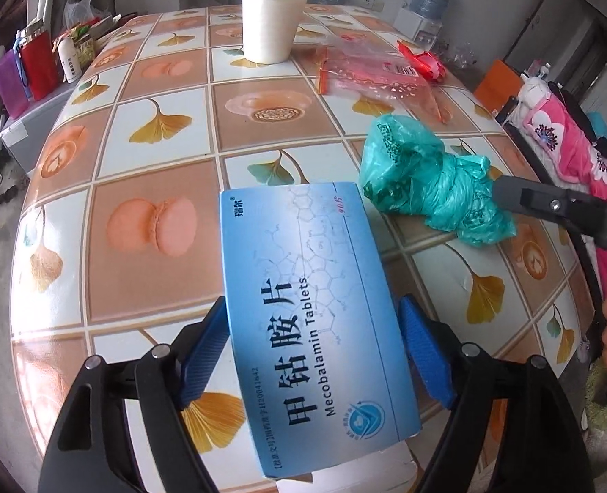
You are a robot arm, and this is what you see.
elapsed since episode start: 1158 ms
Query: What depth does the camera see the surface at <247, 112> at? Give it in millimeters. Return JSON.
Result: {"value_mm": 187}
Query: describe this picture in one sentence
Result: A black two-jaw gripper is at a light blue box of Mecobalamin tablets on a table with a ginkgo-leaf tile pattern, with a knotted green plastic bag, a clear and red plastic wrapper and a white cup behind it.
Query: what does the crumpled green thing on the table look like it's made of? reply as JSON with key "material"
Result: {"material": "thin plastic"}
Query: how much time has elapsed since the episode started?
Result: 1158 ms have elapsed since the episode started.
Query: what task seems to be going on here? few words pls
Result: gripping a medicine box
